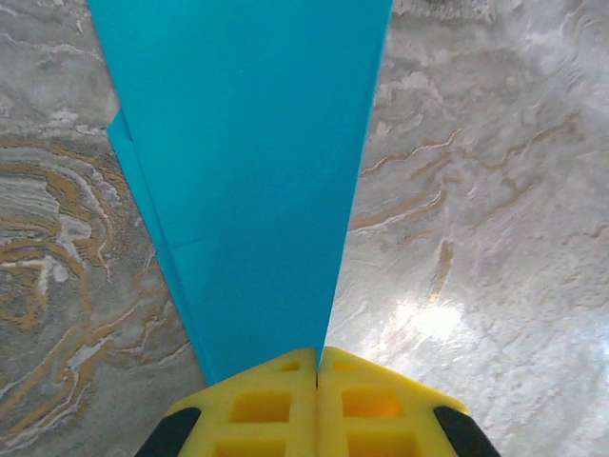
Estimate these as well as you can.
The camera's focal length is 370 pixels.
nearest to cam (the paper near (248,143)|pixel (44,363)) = pixel (44,363)
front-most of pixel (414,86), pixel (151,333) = pixel (151,333)
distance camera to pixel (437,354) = 13.1 cm
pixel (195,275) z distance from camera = 10.8 cm
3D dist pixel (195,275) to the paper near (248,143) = 4.4 cm
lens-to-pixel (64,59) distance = 10.4 cm
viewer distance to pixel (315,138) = 12.8 cm
